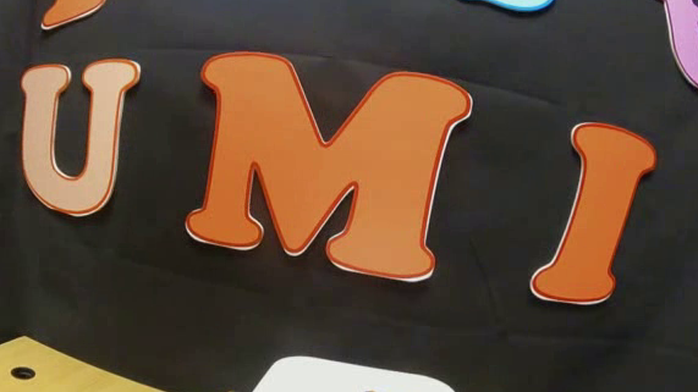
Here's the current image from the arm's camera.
camera depth of the spot at (111, 111) (centimeters):
50.7
sensor-to-spot at (485, 225) distance (centimeters):
48.2
depth reading for the spot at (449, 221) (centimeters):
48.6
the spot at (95, 254) range from camera (centimeters):
54.8
the spot at (247, 313) camera range (centimeters):
52.9
camera-to-spot at (91, 123) distance (centimeters):
51.4
